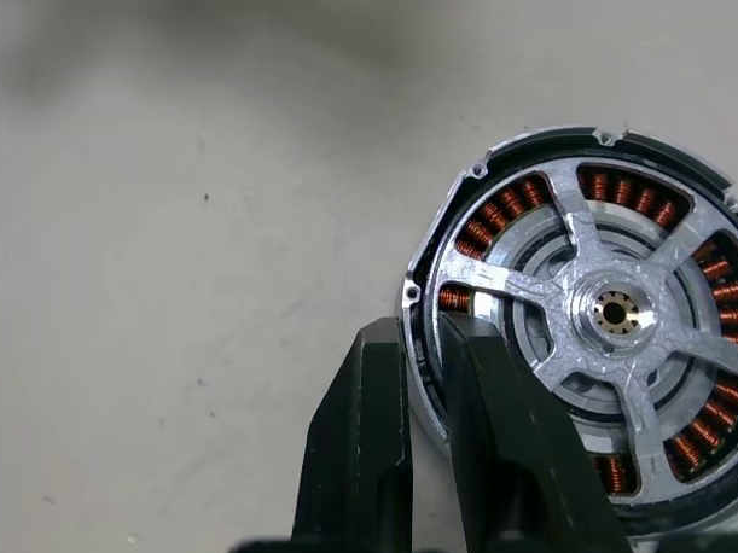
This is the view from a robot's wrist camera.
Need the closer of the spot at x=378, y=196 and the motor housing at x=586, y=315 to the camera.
The motor housing at x=586, y=315, I think.
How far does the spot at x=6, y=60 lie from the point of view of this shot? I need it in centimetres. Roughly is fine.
That's 12 centimetres.
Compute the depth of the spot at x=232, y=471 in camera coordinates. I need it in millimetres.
About 110 millimetres.
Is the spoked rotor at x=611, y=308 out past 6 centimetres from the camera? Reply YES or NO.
YES
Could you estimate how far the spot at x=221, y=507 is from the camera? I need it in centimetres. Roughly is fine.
11 centimetres, roughly.
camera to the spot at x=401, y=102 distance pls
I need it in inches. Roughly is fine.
6 inches from the camera.
